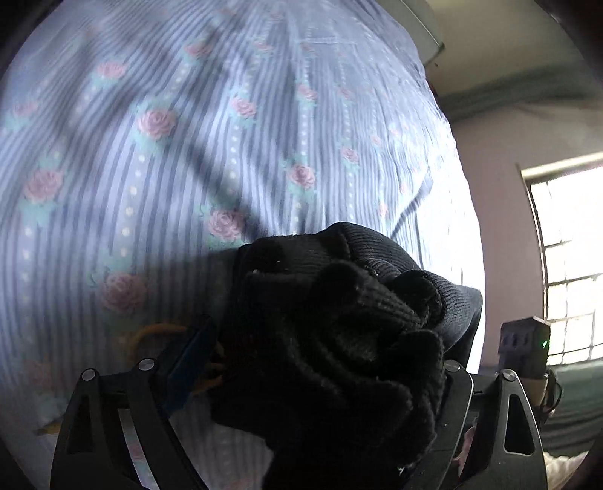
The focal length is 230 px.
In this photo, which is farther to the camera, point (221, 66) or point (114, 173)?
point (221, 66)

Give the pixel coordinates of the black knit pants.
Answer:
[339, 339]

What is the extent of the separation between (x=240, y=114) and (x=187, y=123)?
37 mm

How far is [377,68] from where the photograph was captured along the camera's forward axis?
300 millimetres

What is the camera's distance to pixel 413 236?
0.249m

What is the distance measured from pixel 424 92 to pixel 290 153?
0.886m

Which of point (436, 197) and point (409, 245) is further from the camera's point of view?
point (436, 197)

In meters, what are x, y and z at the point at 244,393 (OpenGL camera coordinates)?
(-0.021, -0.054, -0.077)

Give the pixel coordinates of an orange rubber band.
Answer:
(158, 332)

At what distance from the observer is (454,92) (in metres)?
1.345

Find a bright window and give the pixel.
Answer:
(568, 264)

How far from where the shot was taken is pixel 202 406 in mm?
92

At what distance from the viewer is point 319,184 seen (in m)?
0.158

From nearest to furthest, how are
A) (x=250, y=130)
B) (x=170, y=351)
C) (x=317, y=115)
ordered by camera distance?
(x=170, y=351)
(x=250, y=130)
(x=317, y=115)

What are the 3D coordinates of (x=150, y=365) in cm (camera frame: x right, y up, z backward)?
(-5.3, -4.0, -6.4)

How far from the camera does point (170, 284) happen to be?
0.091 meters

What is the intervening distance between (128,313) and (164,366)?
0.100 feet

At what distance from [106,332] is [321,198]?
15.0 cm

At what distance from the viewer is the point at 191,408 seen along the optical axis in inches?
3.45

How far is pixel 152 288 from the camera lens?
85 millimetres
